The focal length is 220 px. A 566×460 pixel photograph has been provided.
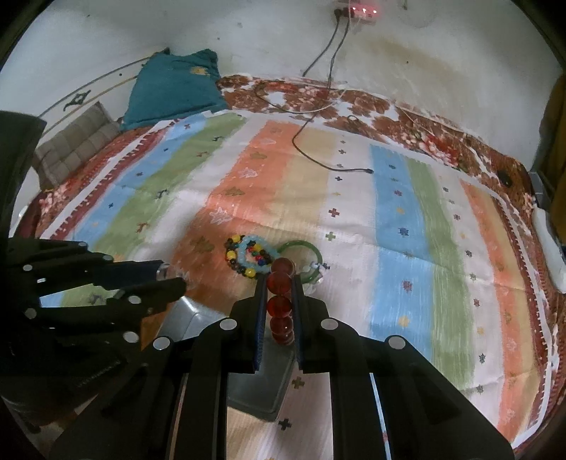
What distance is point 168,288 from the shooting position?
0.394ft

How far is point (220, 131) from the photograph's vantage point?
56.2 centimetres

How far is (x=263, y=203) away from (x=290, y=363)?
27.2cm

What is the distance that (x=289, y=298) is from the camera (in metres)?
0.12

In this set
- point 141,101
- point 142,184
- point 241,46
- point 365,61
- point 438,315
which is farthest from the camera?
point 241,46

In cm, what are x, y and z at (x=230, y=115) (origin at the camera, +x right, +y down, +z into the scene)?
(-16.8, -37.8, 62.4)

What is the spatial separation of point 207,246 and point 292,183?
21.3 cm

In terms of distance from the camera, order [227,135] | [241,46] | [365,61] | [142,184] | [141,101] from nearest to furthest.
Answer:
[142,184], [227,135], [141,101], [365,61], [241,46]

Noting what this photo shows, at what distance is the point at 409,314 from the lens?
27.2 centimetres

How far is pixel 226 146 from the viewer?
51.1cm

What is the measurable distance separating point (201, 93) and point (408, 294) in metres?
0.87

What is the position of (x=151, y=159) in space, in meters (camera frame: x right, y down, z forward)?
(-0.346, -0.192, 0.480)

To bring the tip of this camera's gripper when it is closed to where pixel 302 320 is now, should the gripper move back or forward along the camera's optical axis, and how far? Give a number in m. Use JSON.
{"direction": "back", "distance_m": 0.047}

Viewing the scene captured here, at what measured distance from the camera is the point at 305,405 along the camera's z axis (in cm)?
19.3

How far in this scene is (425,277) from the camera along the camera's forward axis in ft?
1.01

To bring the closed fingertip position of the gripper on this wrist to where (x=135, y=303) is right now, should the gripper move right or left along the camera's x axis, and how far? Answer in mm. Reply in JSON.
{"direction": "left", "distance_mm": 77}

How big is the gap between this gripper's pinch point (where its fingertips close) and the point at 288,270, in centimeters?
1.4

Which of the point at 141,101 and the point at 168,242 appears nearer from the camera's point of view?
the point at 168,242

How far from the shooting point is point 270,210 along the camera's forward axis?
15.21 inches

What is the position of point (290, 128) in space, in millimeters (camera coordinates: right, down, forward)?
(24, -302, 587)

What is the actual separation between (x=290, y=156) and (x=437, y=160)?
0.53 m

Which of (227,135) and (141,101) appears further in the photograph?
(141,101)

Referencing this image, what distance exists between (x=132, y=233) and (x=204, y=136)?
1.156 feet

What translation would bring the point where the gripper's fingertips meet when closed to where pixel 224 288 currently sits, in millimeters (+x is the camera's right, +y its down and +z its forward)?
(-81, 42, 160)

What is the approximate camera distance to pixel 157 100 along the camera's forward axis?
61.0 centimetres

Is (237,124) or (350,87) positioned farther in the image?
(350,87)

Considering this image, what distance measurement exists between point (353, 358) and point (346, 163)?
19.77 inches
